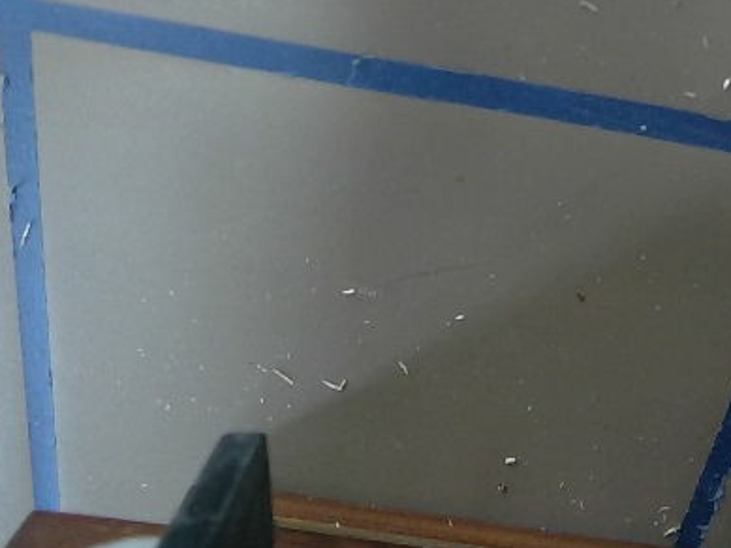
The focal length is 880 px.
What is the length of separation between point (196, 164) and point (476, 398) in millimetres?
117

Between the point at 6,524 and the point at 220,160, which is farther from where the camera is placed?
the point at 6,524

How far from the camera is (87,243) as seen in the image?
286 mm

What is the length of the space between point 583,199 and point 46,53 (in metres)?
0.16

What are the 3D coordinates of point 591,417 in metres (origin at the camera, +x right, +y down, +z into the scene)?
(0.075, 0.048, 0.290)

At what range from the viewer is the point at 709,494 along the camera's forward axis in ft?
0.98

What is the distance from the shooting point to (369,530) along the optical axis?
1.016 ft

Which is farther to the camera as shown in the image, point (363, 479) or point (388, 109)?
point (363, 479)

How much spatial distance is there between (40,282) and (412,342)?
121mm

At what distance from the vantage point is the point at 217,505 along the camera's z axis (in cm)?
12.2

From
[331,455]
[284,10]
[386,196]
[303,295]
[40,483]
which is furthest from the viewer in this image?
[40,483]

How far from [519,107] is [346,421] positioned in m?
0.13

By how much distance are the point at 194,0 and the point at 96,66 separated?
0.04 m

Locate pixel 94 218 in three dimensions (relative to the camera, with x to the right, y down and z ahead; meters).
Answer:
(-0.083, -0.017, 0.282)

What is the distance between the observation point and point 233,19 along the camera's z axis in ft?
0.80

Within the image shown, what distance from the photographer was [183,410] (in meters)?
0.31

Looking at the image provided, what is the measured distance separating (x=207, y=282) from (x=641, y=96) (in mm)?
145

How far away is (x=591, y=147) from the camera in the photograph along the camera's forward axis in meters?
0.24

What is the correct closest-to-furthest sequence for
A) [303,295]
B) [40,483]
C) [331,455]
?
[303,295] < [331,455] < [40,483]

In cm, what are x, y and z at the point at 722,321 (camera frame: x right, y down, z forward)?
(11.1, 1.5, 26.5)

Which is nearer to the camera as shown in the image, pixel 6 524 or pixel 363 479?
pixel 363 479

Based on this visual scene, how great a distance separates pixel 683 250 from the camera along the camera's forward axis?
25.5 cm

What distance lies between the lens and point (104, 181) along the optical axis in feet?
0.90
